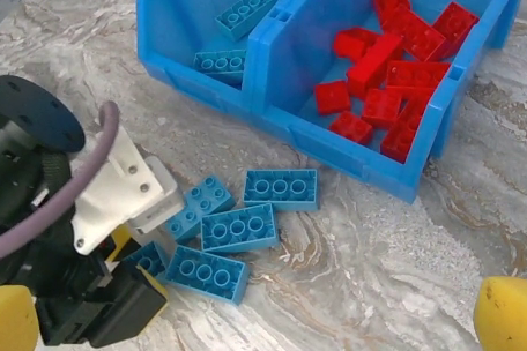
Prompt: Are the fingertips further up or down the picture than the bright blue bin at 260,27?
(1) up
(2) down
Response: (2) down

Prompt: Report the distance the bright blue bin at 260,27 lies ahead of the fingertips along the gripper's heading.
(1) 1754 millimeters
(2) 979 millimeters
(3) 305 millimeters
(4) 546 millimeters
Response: (3) 305 millimeters

